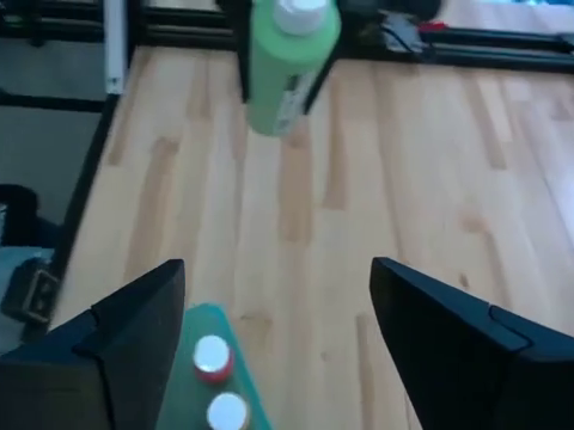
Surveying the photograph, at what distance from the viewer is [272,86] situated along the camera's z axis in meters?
0.247

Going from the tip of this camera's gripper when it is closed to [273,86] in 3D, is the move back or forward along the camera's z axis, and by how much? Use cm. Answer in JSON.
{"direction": "forward", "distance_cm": 13.6}

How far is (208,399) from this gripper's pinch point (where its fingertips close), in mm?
309

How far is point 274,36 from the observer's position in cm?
20.9

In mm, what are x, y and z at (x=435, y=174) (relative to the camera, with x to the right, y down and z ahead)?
(194, -53, 531)

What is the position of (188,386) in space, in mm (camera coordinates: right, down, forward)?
(-95, 165, 367)

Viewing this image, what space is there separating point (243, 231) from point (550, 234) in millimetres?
375

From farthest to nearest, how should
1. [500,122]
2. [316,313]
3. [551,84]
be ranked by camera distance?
[551,84]
[500,122]
[316,313]

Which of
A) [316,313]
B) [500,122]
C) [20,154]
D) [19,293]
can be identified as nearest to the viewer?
[19,293]

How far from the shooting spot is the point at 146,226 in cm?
44.7

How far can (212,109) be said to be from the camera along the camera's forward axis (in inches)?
21.57

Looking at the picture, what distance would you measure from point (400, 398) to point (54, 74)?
6.229 feet

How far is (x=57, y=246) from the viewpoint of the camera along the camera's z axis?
420 millimetres

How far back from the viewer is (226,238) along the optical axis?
45.1cm

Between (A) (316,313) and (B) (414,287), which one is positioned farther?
(A) (316,313)

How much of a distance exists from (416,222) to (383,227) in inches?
1.70

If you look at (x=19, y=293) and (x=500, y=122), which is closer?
(x=19, y=293)

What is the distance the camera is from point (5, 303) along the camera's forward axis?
1.093ft

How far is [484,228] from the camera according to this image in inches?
19.58

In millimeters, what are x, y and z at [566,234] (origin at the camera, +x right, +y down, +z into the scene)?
(339, 24, 505)

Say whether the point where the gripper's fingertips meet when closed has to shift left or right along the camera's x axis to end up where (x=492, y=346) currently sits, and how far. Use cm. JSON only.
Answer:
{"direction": "right", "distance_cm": 3.3}

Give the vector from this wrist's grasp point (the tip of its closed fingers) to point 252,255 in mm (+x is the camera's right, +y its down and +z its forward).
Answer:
(-40, 28, 335)

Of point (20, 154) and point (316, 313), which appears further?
point (20, 154)

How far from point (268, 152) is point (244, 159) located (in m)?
0.034

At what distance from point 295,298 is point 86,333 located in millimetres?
373

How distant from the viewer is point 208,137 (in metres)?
0.521

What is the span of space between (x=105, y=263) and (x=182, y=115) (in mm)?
235
